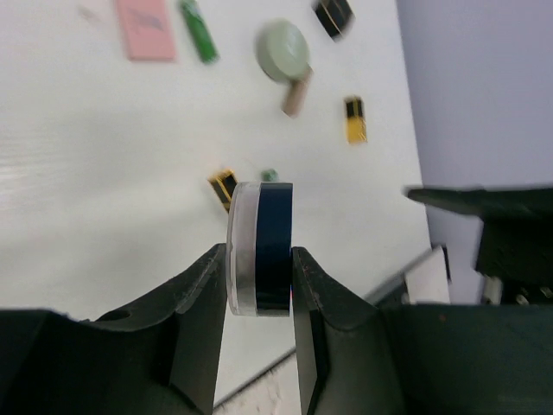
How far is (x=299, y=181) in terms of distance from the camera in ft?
1.621

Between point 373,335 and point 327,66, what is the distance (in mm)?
568

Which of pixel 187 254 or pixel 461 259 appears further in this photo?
pixel 461 259

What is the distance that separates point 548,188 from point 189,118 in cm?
33.0

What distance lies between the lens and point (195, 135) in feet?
1.268

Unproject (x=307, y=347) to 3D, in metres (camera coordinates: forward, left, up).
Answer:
(0.079, -0.008, -0.031)

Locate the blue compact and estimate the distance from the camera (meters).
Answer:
(260, 246), 0.132 meters

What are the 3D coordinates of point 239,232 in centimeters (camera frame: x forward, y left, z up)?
(13.3, 1.3, -0.8)

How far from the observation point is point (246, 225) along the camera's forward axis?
0.437 ft

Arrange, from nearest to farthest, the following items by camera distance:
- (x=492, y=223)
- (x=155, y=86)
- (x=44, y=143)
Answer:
(x=492, y=223) → (x=44, y=143) → (x=155, y=86)

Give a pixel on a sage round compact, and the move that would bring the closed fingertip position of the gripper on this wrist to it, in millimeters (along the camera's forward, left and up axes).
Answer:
(283, 51), offset (292, -20, 229)

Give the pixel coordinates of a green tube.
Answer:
(200, 33)

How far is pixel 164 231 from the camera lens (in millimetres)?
361

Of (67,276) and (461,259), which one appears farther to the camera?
(461,259)

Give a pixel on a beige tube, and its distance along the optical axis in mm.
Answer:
[295, 92], 472 mm

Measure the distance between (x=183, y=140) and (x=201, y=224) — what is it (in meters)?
0.097

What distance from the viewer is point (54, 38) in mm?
297

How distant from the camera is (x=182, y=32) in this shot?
0.377 m

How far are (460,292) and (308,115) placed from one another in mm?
598

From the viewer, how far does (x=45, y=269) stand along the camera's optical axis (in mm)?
290

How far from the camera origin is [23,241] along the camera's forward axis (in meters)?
0.280
